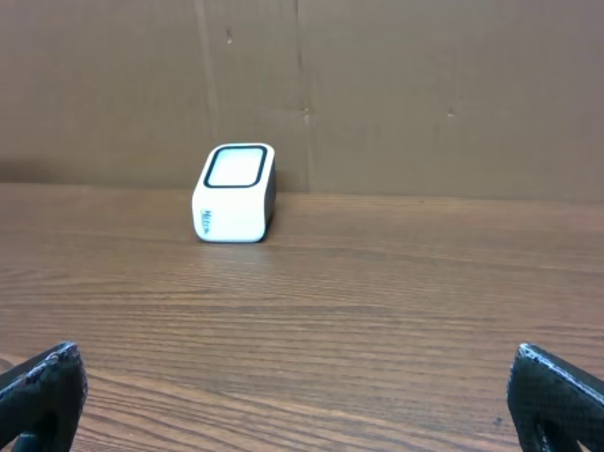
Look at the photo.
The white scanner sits forty-three centimetres from the gripper's fingertips.
